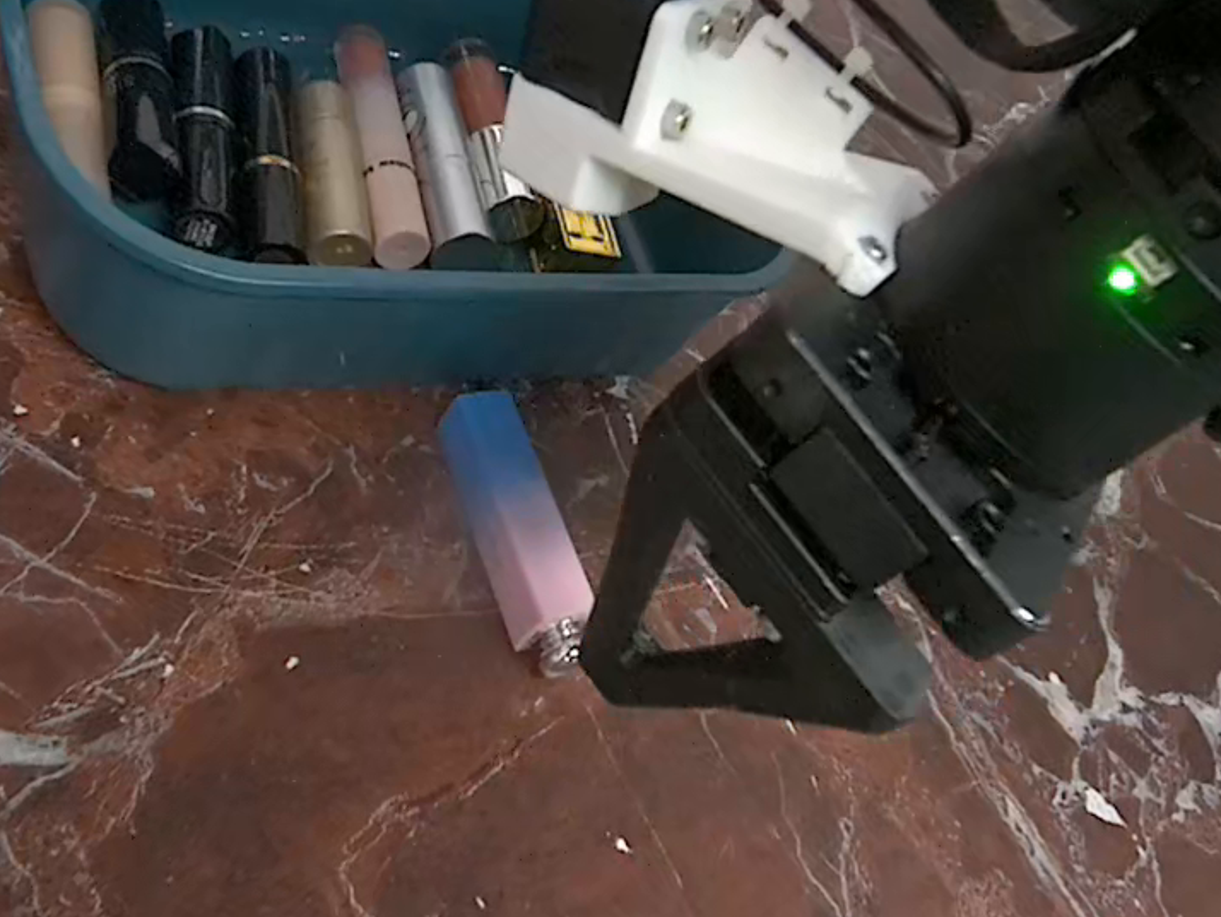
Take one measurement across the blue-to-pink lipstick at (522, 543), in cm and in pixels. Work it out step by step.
Actual size ≈ 7.8 cm
Edges: (463, 396), (571, 666)
Size in the image = √((571 − 463)² + (666 − 396)²) = 291 px
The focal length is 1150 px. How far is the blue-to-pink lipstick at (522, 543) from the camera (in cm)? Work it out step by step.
Distance from the camera = focal length × actual size / size in the image = 1150 × 7.8 / 291 = 30.8 cm
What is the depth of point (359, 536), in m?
0.319
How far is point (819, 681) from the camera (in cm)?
20.9
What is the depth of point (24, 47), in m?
0.270
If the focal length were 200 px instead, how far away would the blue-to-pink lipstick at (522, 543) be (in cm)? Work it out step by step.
Distance from the camera = focal length × actual size / size in the image = 200 × 7.8 / 291 = 5.4 cm
